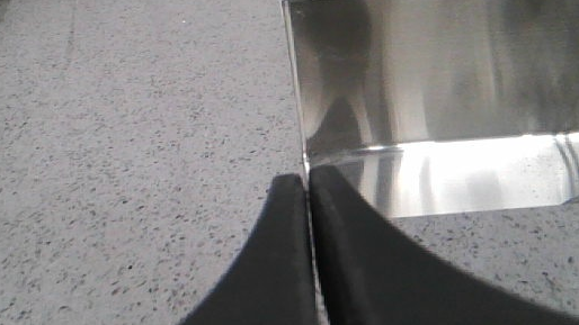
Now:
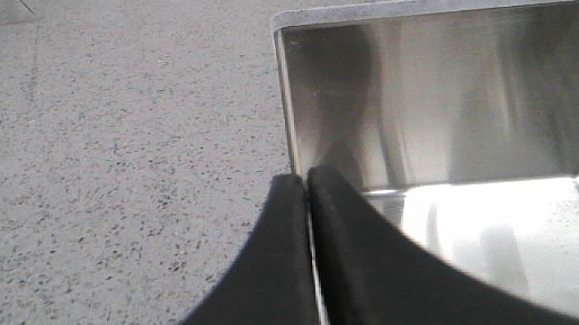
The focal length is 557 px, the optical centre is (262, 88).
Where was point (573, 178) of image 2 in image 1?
[553, 136]
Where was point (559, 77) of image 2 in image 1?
[535, 43]
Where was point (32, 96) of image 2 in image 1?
[76, 47]
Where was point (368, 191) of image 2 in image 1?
[367, 147]
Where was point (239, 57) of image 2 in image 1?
[251, 18]
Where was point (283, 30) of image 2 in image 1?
[289, 0]
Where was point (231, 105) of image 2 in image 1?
[246, 52]
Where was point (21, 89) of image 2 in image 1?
[67, 42]
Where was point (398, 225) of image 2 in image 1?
[391, 176]
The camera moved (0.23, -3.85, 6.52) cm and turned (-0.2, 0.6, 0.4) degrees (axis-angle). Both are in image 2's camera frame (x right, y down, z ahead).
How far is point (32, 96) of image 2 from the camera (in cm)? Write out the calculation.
Same point in image 1: (76, 47)
Lens distortion: small
Without the rotation = (76, 47) rotated by (0.2, -0.6, -0.4) degrees = (69, 46)
Shift in y = 46 − 96 = -50 px
Pixels from centre = 46 − 88 = -42 px
Depth = (focal length × move down − pixels from centre × move ahead) ÷ shift = (557 × (-3.85) − (-42) × 6.52) ÷ (-50) = (-2144.45 − (-273.84)) ÷ (-50) = -1870.61 ÷ (-50) = 37.4 cm
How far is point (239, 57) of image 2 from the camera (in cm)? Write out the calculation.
Same point in image 1: (251, 18)
Lens distortion: small
Without the rotation = (251, 18) rotated by (0.2, -0.6, -0.4) degrees = (245, 16)
Shift in y = 16 − 57 = -41 px
Pixels from centre = 16 − 88 = -72 px
Depth = (focal length × move down − pixels from centre × move ahead) ÷ shift = (557 × (-3.85) − (-72) × 6.52) ÷ (-41) = (-2144.45 − (-469.44)) ÷ (-41) = -1675.01 ÷ (-41) = 40.9 cm
